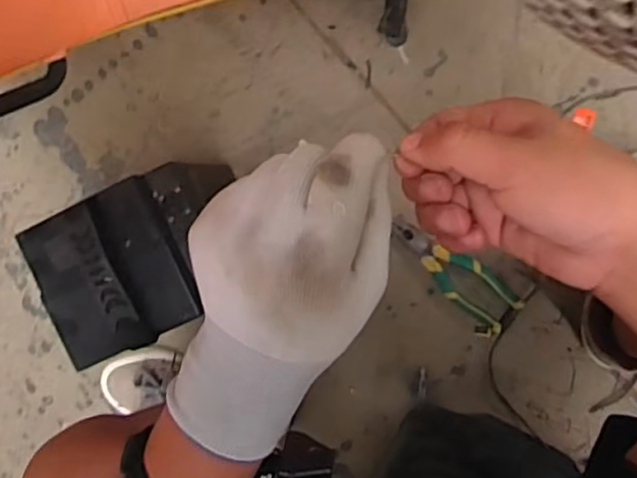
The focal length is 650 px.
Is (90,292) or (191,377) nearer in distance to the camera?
(191,377)

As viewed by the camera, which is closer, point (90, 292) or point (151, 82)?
point (90, 292)

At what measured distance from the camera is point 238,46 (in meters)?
0.859

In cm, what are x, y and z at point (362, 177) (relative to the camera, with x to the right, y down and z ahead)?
(1.9, -2.7, 28.2)

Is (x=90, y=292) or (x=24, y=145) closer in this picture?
(x=90, y=292)

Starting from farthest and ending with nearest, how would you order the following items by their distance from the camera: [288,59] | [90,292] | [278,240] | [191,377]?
[288,59]
[90,292]
[191,377]
[278,240]

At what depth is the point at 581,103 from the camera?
82.4 centimetres

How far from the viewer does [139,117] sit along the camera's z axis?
888mm

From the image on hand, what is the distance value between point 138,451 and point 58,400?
26.16 inches

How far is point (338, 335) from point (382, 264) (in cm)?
4.0

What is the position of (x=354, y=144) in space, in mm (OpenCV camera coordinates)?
(16, -42, 290)

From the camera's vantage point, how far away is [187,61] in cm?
86.8

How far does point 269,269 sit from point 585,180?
0.462 feet

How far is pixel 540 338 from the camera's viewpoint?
862 mm

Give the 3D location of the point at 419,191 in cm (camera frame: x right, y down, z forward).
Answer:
(5.1, -2.4, 32.7)

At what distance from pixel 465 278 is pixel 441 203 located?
550mm

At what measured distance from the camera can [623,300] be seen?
0.311 m

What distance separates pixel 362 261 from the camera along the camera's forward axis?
1.003 feet

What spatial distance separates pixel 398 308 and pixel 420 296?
1.34 inches

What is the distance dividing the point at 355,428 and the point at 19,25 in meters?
0.638

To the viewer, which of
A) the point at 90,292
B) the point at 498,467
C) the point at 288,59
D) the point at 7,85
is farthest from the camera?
the point at 288,59

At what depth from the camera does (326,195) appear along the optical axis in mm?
275

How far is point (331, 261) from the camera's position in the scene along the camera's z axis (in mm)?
275
